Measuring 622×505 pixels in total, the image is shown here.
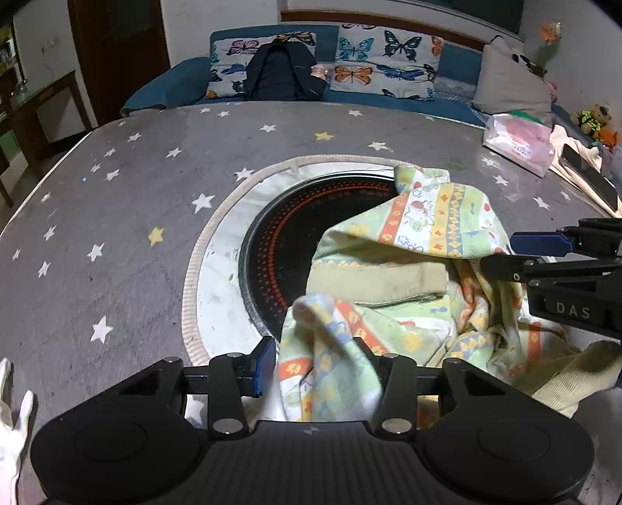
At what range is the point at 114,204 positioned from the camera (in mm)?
281

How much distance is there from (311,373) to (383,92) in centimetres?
159.1

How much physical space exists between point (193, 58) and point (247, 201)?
5.444 feet

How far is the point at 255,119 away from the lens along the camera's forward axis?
1.296ft

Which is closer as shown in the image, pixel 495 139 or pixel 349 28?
pixel 495 139

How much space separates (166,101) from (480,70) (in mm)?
1747

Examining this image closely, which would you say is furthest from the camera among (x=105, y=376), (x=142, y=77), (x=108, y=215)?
(x=142, y=77)

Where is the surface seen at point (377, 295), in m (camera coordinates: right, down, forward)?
(0.045, 0.015, 0.199)

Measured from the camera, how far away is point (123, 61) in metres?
1.390

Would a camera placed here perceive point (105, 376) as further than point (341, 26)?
No

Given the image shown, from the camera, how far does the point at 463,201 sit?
22.8 cm

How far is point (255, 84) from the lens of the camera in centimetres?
108.3

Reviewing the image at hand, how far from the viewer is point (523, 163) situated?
345 mm

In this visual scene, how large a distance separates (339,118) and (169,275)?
13.23 inches

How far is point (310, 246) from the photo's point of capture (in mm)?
247

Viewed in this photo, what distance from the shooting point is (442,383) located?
3.48 inches

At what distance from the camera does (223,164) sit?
1.041ft

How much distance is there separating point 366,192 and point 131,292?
0.800 ft

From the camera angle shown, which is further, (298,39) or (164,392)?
(298,39)

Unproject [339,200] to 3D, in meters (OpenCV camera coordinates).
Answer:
(0.026, -0.073, 0.283)

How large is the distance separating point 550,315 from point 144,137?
0.547 meters

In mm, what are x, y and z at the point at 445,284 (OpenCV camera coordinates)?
(89, 7, 181)

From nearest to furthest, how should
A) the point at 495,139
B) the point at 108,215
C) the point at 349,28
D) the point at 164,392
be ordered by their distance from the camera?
the point at 164,392 → the point at 108,215 → the point at 495,139 → the point at 349,28
